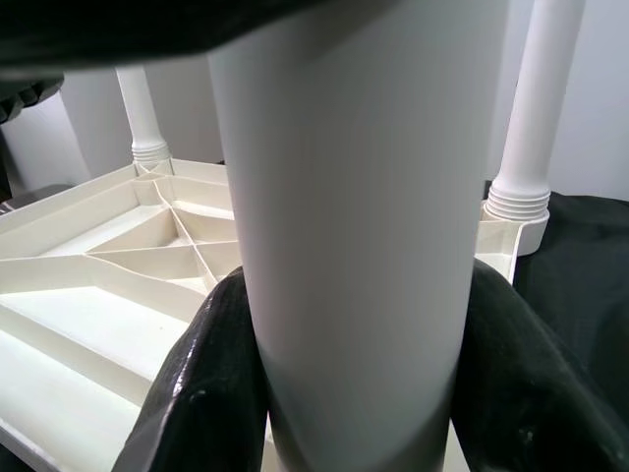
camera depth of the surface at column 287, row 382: 2.4 inches
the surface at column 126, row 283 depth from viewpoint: 11.5 inches
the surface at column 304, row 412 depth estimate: 2.5 inches
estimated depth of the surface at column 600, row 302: 11.5 inches
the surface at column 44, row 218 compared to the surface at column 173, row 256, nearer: the surface at column 173, row 256
